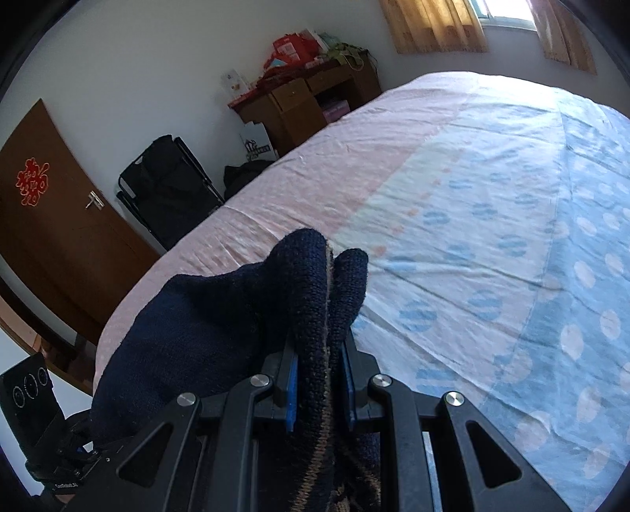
what depth is the spot at x=152, y=154 at
In centimetres, please. Roughly is fine.
About 121 centimetres.
what depth is the spot at x=215, y=156 at
In centimetres, please. Roughly is fine.
About 164 centimetres.
what depth is the spot at x=325, y=64 at
In centimetres, please. Roughly is fine.
About 129 centimetres.
what depth is the spot at x=367, y=299 at
In centimetres, please. Roughly is fine.
About 20 centimetres.
what depth is the spot at x=440, y=94 at
In centimetres, please. Roughly is fine.
About 46 centimetres.
what depth is the spot at x=514, y=318 at
In centimetres, please. Roughly is fine.
About 13 centimetres.
What's the distance from my viewpoint to the spot at x=295, y=394 in centimetres? Roughly is fine.
Roughly 8 centimetres.
